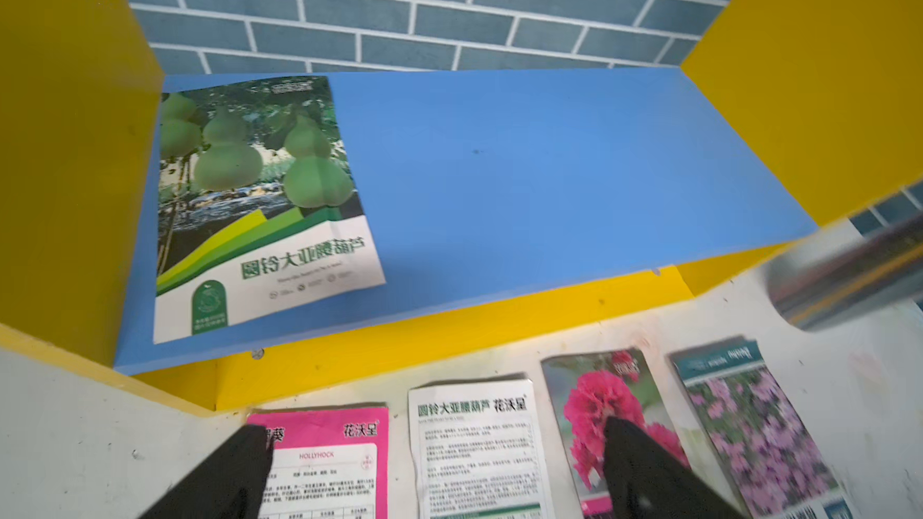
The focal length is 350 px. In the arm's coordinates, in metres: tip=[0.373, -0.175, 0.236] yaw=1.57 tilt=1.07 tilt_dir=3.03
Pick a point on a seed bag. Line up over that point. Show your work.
Seed bag: pixel (253, 196)
Going straight down, the gripper lands at: (380, 462)
Error right in the image ≈ -0.095 m
Error up in the image ≈ 0.121 m
Image right, in the arm's axes = (cos(yaw), sin(yaw)) = (cos(1.57), sin(1.57)) = (0.001, 1.000)
Image up, in the arm's axes = (-sin(yaw), cos(yaw)) = (-1.000, 0.001)
Move = error right × image right + error up × image up = -0.095 × (0.001, 1.000) + 0.121 × (-1.000, 0.001) = (-0.121, -0.095) m
Goal = tip + move = (0.373, -0.175) + (-0.121, -0.095) = (0.252, -0.270) m
Length of the move = √((-0.121)² + (-0.095)²) = 0.154 m
Lined up to begin with (within 0.02 m)? 0.154 ≥ 0.02, so no
